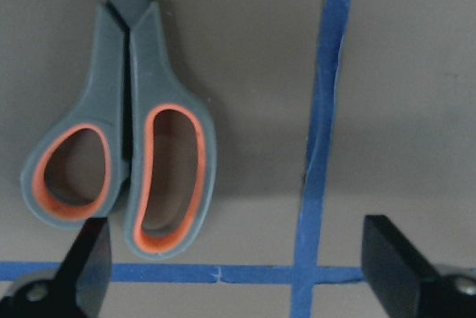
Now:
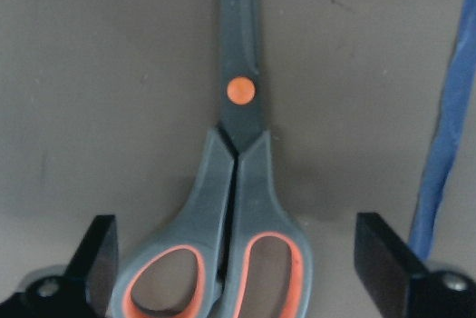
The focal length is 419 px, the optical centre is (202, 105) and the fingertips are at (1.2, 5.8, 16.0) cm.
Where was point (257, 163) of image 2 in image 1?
[147, 34]
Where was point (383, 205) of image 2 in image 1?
[282, 76]
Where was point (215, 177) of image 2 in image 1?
[108, 53]
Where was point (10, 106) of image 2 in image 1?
out of view
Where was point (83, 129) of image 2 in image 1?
out of view
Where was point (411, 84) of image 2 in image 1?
out of view
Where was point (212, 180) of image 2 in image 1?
[106, 56]
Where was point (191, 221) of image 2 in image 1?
[89, 98]
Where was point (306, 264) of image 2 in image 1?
[208, 135]
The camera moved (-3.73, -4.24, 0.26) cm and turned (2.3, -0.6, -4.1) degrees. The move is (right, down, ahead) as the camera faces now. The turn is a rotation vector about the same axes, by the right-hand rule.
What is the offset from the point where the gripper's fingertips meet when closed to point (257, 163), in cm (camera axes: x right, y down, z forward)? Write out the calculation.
Match in image 1: (147, 34)
Lens distortion: small
Without the rotation = (147, 34) rotated by (-2.3, 0.6, 4.1) degrees = (156, 48)
Disparity in y = 48 - 163 = -115 px
Pixels from centre = 48 - 105 = -57 px
Depth = (focal length * move down - pixels from centre * move ahead) / disparity = (419 * (-4.24) - (-57) * 0.26) / (-115) = (-1776.56 - (-14.82)) / (-115) = -1761.74 / (-115) = 15.3 cm
Right of the camera = (x - centre x) * depth / focal length = (257 - 202) * 15.3 / 419 = 2.0 cm
Down from the camera = (y - centre y) * depth / focal length = (163 - 105) * 15.3 / 419 = 2.1 cm
From the fingertips = (right, down, depth) - fingertips = (2.0, 2.1, 15.3) - (1.2, 5.8, 16.0) = (0.8, -3.7, -0.7) cm
Between the fingers? no
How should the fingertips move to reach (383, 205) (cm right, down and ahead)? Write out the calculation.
Match in image 1: (282, 76)
Lens distortion: small
Without the rotation = (282, 76) rotated by (-2.3, 0.6, 4.1) degrees = (288, 99)
Disparity in y = 99 - 205 = -106 px
Pixels from centre = 99 - 105 = -6 px
Depth = (focal length * move down - pixels from centre * move ahead) / disparity = (419 * (-4.24) - (-6) * 0.26) / (-106) = (-1776.56 - (-1.56)) / (-106) = -1775 / (-106) = 16.7 cm
Right of the camera = (x - centre x) * depth / focal length = (383 - 202) * 16.7 / 419 = 7.2 cm
Down from the camera = (y - centre y) * depth / focal length = (205 - 105) * 16.7 / 419 = 4.0 cm
From the fingertips = (right, down, depth) - fingertips = (7.2, 4.0, 16.7) - (1.2, 5.8, 16.0) = (6.0, -1.8, 0.7) cm
Between the fingers? no
